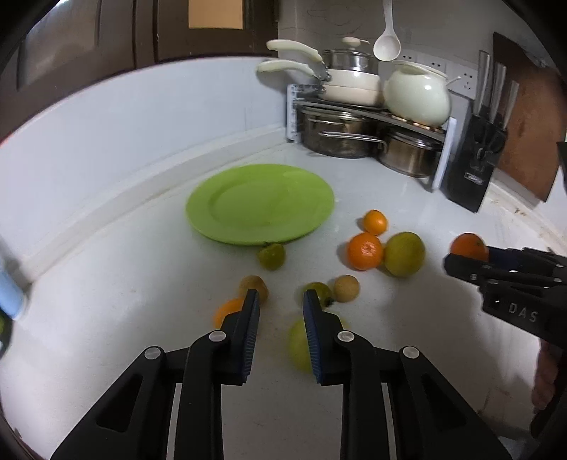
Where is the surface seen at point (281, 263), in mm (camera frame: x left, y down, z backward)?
(-1, 25, -231)

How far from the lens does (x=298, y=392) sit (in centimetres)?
14.1

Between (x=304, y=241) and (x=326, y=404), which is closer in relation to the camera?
(x=326, y=404)

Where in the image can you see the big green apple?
(299, 345)

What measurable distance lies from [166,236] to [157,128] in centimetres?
21.4

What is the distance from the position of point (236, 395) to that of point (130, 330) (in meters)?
0.129

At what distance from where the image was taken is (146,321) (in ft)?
0.602

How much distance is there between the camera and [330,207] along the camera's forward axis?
0.294 metres

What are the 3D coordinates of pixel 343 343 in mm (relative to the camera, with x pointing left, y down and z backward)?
(-23, 38, -71)

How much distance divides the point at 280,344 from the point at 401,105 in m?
0.456

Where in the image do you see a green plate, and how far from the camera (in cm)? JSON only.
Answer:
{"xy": [260, 203], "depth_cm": 32.6}

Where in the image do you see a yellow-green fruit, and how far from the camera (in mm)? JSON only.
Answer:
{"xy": [405, 254], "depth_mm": 198}

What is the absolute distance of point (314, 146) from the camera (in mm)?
503

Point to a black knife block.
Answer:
[473, 173]

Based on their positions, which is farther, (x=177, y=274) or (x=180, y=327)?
(x=177, y=274)

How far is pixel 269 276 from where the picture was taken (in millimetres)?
232

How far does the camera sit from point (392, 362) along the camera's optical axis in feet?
0.205

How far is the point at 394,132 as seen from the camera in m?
0.407

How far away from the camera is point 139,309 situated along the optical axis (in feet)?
0.632

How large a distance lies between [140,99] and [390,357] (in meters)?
0.449

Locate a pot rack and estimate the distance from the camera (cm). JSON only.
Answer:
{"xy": [378, 114], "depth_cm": 36.8}
